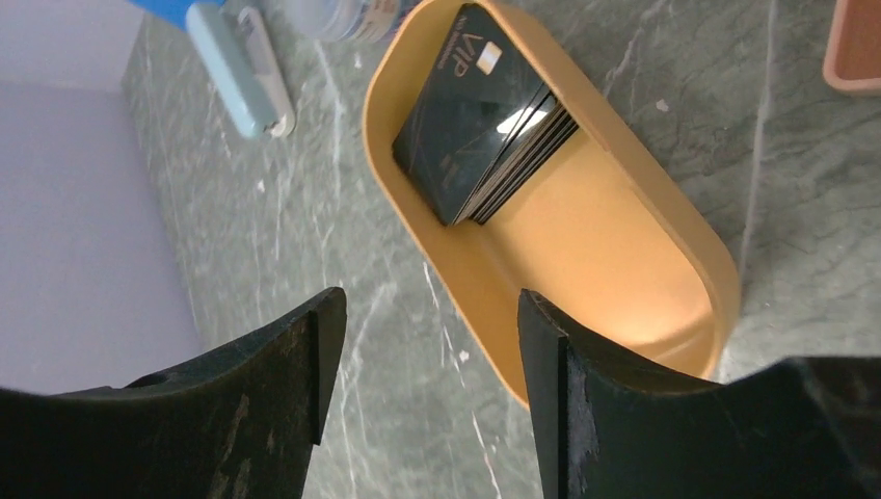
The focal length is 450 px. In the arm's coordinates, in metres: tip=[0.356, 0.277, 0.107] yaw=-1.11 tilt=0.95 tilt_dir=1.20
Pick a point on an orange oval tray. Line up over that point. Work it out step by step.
Orange oval tray: pixel (613, 250)
Spot straight below the gripper: (569, 256)
Gap right in the image ≈ 0.021 m
Gap up in the image ≈ 0.006 m
Image right, in the arm's axes = (cos(yaw), sin(yaw)) = (cos(-1.11), sin(-1.11)) = (0.445, -0.896)
Image up, in the arm's axes = (-sin(yaw), cos(yaw)) = (0.896, 0.445)
Move = gap right × image right + gap up × image up = 0.021 × (0.445, -0.896) + 0.006 × (0.896, 0.445) = (0.015, -0.016) m
Goal = tip + move = (0.356, 0.277) + (0.015, -0.016) = (0.371, 0.261) m
Distance to move = √(0.015² + (-0.016)²) = 0.022 m
Lined up already (within 0.02 m)? 0.022 ≥ 0.02, so no
